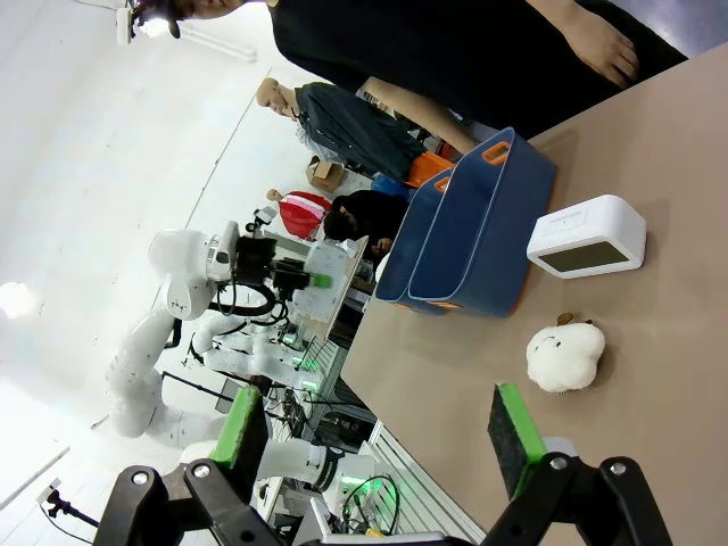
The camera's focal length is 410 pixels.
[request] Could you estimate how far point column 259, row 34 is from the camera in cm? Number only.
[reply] 336.5
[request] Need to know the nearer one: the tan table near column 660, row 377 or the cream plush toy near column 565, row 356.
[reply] tan table
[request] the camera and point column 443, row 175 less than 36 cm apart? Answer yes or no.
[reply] No.
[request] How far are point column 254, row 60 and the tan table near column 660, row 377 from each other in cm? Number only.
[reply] 421.9
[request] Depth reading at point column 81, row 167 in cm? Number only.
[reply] 319.7
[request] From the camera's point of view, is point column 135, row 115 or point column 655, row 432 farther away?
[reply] point column 135, row 115
